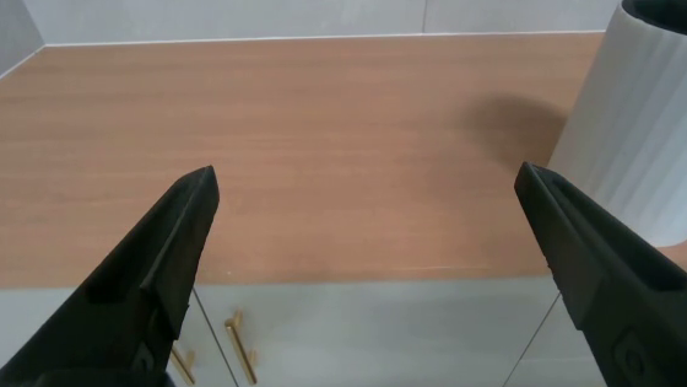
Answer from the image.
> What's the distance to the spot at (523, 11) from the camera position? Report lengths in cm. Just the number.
79.9
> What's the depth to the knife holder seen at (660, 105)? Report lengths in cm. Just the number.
31.6
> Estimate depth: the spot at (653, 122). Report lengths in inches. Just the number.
12.8
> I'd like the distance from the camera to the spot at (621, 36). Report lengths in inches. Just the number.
13.0
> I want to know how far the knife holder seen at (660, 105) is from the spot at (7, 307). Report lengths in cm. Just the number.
62.0
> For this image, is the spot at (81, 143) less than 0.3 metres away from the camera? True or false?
False.
